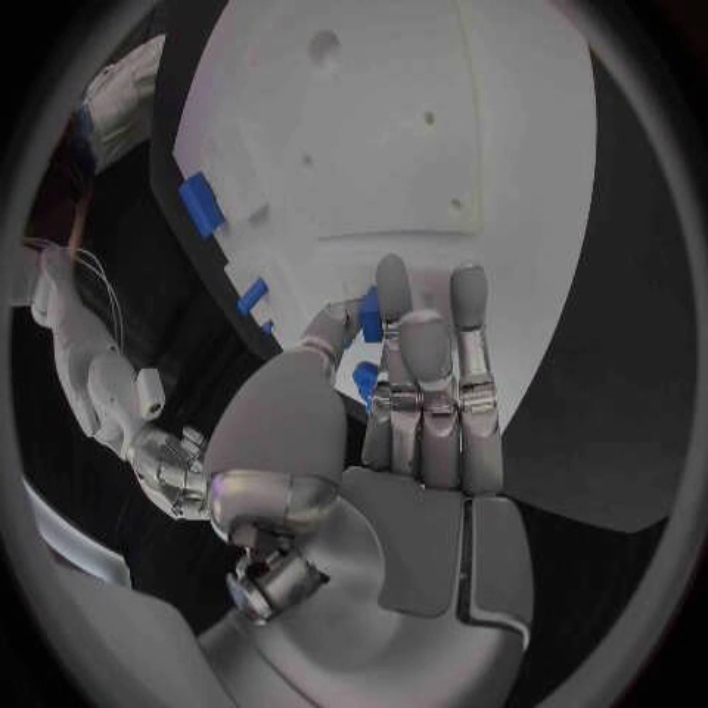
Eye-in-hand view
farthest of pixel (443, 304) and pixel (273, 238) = Pixel (273, 238).
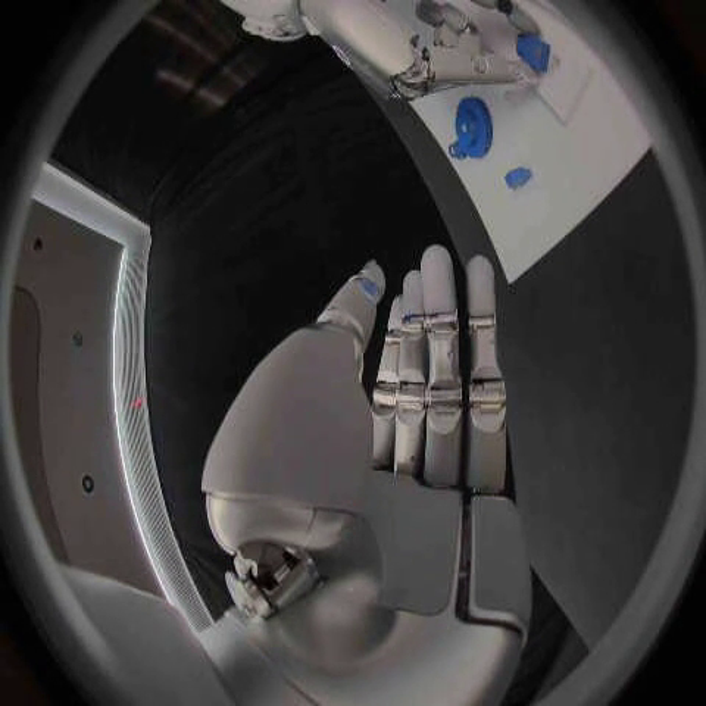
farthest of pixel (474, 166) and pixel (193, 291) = Pixel (193, 291).
